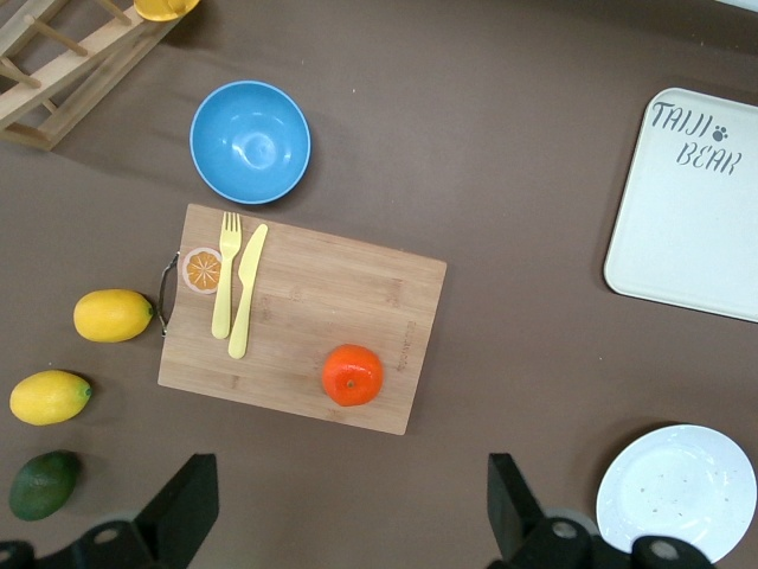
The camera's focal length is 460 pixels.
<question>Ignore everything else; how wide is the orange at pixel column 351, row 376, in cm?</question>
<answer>7.4 cm</answer>
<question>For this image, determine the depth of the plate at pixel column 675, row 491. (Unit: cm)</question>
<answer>64.7 cm</answer>
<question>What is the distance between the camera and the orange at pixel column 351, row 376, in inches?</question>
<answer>21.2 in</answer>
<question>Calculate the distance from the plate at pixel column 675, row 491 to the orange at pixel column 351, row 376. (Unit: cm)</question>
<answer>50.2 cm</answer>
